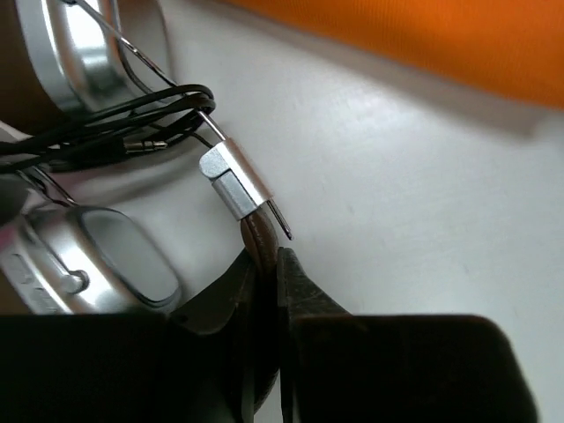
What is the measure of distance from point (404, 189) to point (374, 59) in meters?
0.06

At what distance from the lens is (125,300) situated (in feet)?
0.36

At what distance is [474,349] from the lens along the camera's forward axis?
32 millimetres

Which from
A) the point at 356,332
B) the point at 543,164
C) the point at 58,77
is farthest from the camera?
the point at 543,164

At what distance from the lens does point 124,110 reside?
105 mm

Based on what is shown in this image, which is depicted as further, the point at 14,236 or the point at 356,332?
the point at 14,236

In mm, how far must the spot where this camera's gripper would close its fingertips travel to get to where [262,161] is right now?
41

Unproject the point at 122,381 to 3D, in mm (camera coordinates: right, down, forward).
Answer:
(-14, 15, 30)

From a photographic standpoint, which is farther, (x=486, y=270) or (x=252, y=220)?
(x=486, y=270)

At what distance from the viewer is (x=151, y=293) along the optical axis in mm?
122

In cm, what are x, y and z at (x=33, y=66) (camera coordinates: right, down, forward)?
(-7.0, -4.2, 9.5)

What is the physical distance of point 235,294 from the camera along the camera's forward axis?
0.09 m

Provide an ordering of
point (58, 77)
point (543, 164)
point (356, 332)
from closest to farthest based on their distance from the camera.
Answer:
point (356, 332), point (58, 77), point (543, 164)

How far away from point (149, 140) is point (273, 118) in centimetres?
5.4

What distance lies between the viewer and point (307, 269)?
154 millimetres

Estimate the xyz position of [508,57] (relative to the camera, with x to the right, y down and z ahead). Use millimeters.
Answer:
(71, -50, 107)

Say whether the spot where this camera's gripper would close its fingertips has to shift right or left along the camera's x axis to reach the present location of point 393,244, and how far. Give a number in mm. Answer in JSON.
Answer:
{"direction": "right", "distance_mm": 53}

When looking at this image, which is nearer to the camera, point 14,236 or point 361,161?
point 14,236

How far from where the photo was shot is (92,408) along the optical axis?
0.03 metres

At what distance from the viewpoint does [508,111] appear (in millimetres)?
138

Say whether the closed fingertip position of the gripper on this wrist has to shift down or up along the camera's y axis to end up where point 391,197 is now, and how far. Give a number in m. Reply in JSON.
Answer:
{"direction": "up", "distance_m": 0.024}

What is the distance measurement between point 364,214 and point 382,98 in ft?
0.16

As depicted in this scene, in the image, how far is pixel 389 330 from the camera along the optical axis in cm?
3.3

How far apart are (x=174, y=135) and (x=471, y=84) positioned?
0.356 ft

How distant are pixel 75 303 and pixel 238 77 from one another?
0.360 ft

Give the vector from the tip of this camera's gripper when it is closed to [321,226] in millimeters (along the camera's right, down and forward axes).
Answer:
(22, -12, 3)

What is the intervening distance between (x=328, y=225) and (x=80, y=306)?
0.10 meters
